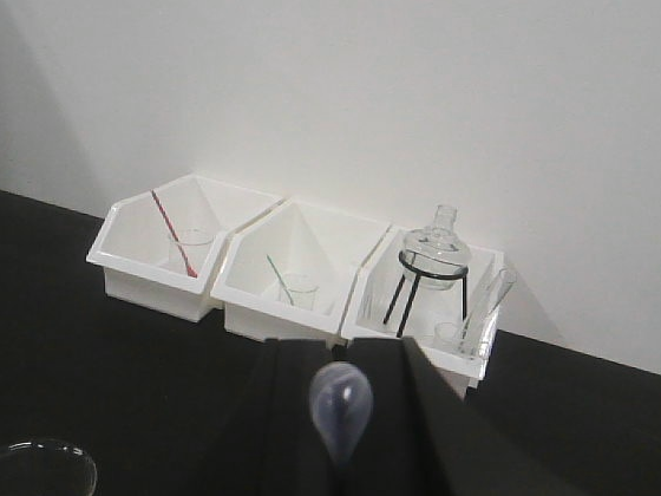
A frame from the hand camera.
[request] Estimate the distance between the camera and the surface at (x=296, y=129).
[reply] about 32.0in
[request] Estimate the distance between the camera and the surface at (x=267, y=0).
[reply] about 30.3in
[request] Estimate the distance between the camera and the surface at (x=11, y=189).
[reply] about 39.4in
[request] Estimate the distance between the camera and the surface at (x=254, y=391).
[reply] about 4.0in
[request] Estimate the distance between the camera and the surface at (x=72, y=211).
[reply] about 38.2in
